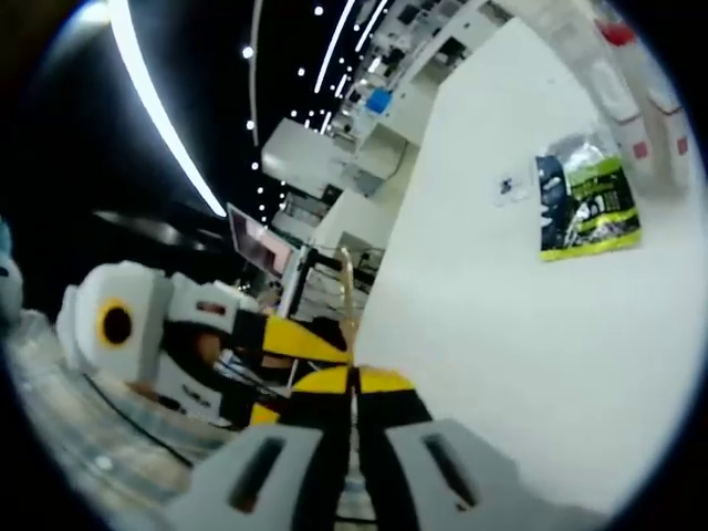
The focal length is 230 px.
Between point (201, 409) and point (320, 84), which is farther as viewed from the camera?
point (320, 84)

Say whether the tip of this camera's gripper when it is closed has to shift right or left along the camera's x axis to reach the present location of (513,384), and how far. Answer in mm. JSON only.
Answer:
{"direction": "right", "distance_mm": 130}

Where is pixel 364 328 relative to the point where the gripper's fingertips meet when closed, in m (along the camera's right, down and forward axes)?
(0.011, 0.088, 0.375)

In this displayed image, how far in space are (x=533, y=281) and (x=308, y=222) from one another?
17.537 ft

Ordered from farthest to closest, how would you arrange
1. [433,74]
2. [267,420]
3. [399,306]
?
[433,74] → [399,306] → [267,420]

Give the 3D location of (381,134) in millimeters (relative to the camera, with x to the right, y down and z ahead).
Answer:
(423, -2068, 3278)

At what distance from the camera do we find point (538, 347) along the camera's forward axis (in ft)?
0.468

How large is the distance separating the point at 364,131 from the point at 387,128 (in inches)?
22.83

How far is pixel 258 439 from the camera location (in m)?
0.047

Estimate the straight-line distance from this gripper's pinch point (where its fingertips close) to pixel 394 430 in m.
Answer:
0.073

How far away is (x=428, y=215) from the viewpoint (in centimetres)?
44.5

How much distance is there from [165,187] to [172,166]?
307mm

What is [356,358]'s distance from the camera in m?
0.466

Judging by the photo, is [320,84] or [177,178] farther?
[320,84]

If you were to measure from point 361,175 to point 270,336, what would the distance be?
4287 millimetres

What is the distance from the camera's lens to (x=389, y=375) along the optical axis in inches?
3.77

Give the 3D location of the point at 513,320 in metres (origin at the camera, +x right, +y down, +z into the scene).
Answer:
(0.154, 0.055, 0.181)

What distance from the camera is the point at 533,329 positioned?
0.155m

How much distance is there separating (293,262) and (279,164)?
14.248 ft

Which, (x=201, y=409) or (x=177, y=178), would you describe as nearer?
(x=201, y=409)

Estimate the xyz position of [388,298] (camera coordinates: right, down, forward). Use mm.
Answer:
(69, 69, 458)

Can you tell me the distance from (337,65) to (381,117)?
316.6cm

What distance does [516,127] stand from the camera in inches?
9.94

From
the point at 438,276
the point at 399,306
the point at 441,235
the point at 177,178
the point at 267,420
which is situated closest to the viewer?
the point at 267,420

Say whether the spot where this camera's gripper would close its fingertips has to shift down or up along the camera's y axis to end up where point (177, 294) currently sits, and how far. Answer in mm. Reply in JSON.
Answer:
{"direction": "up", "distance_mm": 35}

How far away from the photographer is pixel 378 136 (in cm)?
328.2

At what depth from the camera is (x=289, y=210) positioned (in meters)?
5.172
